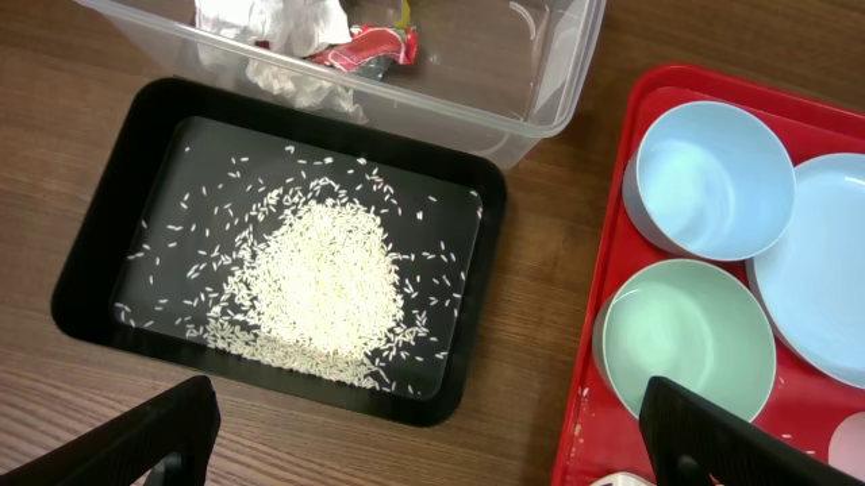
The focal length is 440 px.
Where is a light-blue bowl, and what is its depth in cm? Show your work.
Pixel: (806, 276)
Opposite edges: (806, 162), (806, 359)
Apparent size = 359 - 162 = 197 px
Actual size ~ 16.1 cm
Depth = focal length * actual size / apparent size = 440 * 16.1 / 197 = 36.0 cm
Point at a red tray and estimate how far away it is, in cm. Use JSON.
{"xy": [812, 402], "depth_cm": 33.6}
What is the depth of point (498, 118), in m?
0.255
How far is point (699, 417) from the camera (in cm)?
7.6
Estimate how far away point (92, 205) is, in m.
0.300
